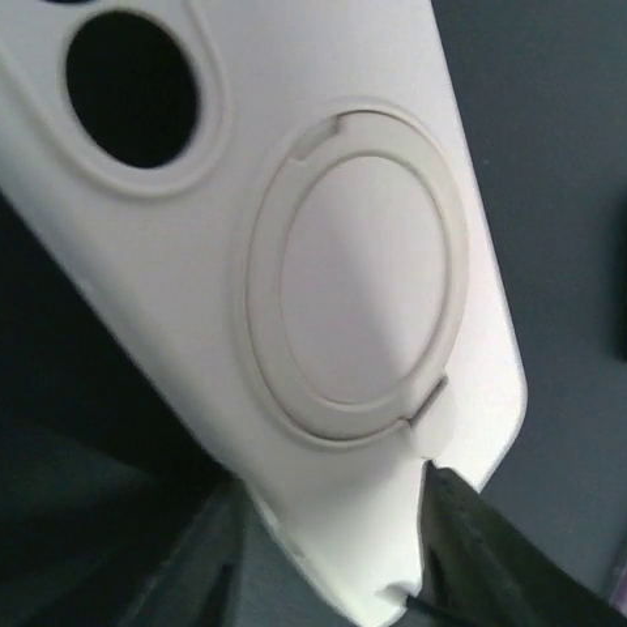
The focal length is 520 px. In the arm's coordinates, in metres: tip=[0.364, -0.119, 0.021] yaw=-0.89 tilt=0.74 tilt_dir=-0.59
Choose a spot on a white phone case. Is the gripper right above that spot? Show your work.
White phone case: pixel (353, 261)
Going straight down, the gripper lands at: (330, 494)
Error right in the picture ≈ 0.005 m
Error up in the picture ≈ 0.043 m
Picture right, in the arm's axes = (cos(yaw), sin(yaw)) = (cos(-0.89), sin(-0.89)) = (0.629, -0.777)
Picture up, in the arm's axes = (-sin(yaw), cos(yaw)) = (0.777, 0.629)
Move = error right * picture right + error up * picture up = 0.005 * (0.629, -0.777) + 0.043 * (0.777, 0.629) = (0.037, 0.023) m
Target = tip + move = (0.364, -0.119) + (0.037, 0.023) = (0.401, -0.096) m
Length of the move = sqrt(0.037^2 + 0.023^2) = 0.044 m
Lined up (within 0.02 m)? 0.044 >= 0.02, so no
